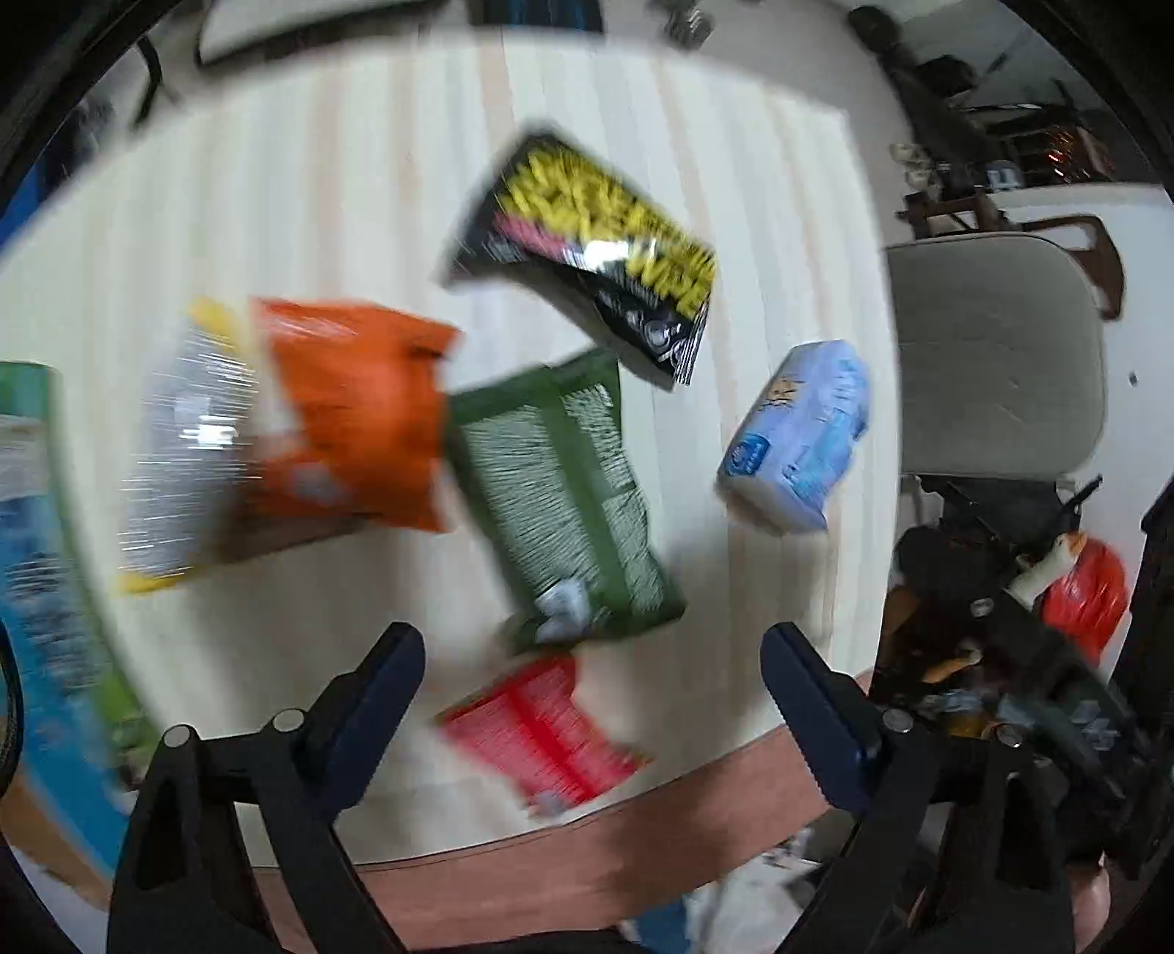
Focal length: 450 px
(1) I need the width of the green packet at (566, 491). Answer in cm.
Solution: 6.4 centimeters
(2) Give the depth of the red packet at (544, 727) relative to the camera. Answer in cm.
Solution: It's 19.3 centimeters away.
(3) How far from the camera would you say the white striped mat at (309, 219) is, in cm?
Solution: Somewhere near 13.5 centimeters.
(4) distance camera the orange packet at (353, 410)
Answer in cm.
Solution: I'd estimate 12.6 centimeters.
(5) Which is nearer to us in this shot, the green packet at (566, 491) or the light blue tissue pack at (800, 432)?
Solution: The green packet is closest.
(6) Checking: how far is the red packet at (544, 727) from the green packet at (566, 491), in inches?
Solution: Roughly 4.5 inches.
